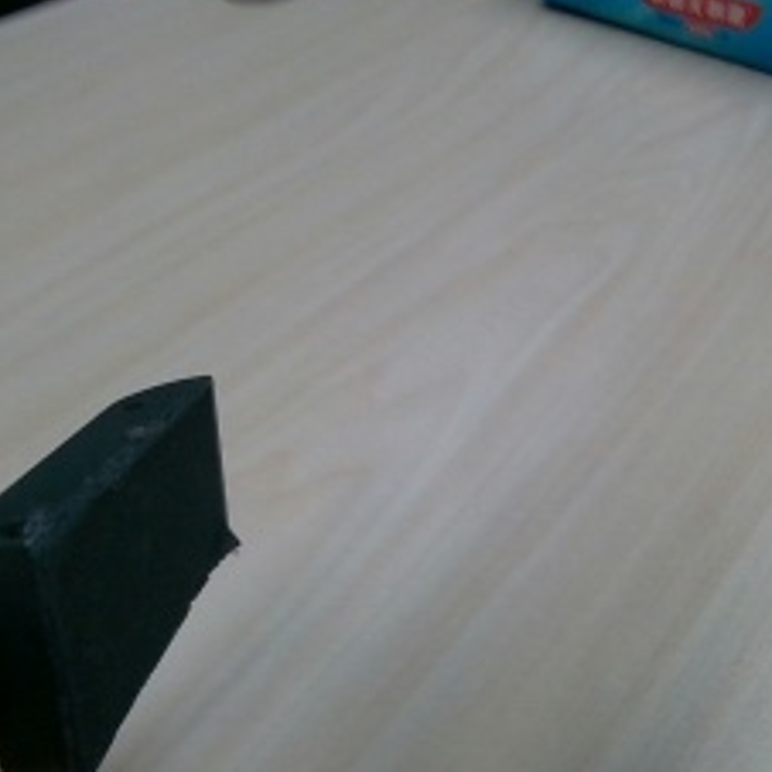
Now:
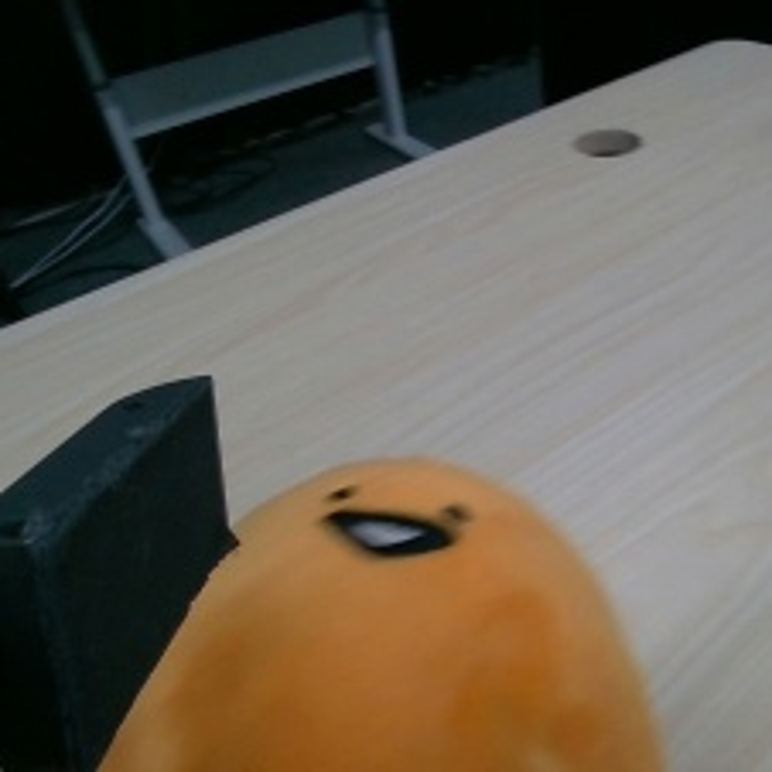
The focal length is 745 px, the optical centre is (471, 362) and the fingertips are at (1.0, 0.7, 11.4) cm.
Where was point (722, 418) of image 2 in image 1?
[330, 327]
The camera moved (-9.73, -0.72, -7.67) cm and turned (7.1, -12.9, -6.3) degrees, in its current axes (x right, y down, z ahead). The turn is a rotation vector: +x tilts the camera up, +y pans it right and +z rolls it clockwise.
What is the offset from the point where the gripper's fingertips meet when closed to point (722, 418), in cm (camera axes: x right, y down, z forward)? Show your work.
Same point in image 1: (330, 327)
Lens distortion: small
With the camera's turn undone = (330, 327) rotated by (-7.1, 12.9, 6.3) degrees = (499, 414)
Parallax in x = 499 − 722 = -223 px
Pixels from centre = 499 − 471 = 28 px
Depth = (focal length × move right − pixels from centre × move ahead) ÷ parallax = (745 × (-9.73) − 28 × (-7.67)) ÷ (-223) = (-7248.85 − (-214.76)) ÷ (-223) = -7034.09 ÷ (-223) = 31.5 cm
Right of the camera = (x − centre x) × depth ÷ focal length = (722 − 471) × 31.5 ÷ 745 = 10.6 cm
Down from the camera = (y − centre y) × depth ÷ focal length = (418 − 362) × 31.5 ÷ 745 = 2.4 cm
Offset = (right, down, depth) − fingertips = (10.6, 2.4, 31.5) − (1.0, 0.7, 11.4) = (9.6, 1.7, 20.1) cm
Is that point where the fingertips would close? no
